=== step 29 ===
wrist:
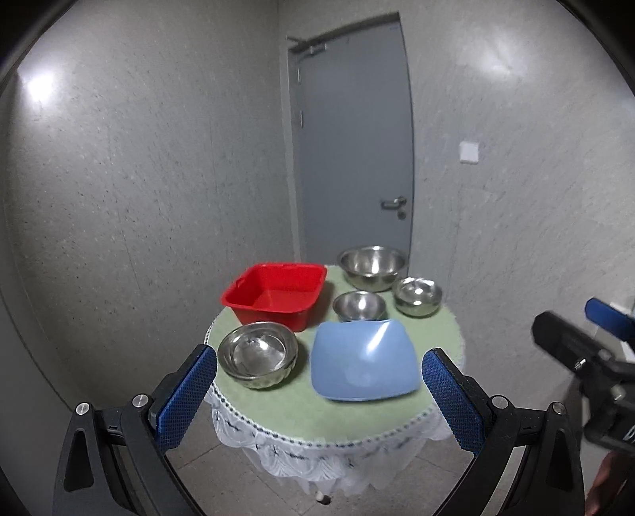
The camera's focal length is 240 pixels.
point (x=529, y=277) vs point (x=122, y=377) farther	point (x=122, y=377)
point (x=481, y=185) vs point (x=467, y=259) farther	point (x=467, y=259)
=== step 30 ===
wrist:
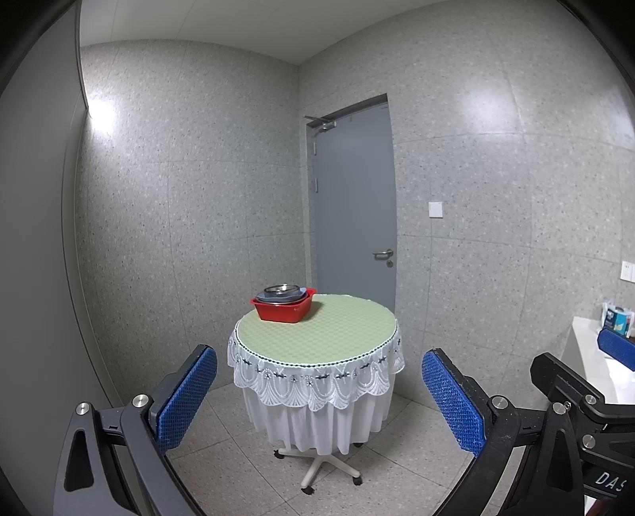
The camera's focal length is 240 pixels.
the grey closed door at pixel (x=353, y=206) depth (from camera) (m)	1.564
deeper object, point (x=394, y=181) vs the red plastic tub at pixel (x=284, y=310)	point (x=394, y=181)
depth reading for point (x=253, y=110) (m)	1.455
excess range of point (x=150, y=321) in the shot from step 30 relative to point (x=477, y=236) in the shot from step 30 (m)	0.255
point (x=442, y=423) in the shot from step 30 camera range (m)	1.128
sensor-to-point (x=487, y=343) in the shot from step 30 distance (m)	0.993
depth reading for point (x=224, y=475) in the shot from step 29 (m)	0.770
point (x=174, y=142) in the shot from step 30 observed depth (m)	1.133
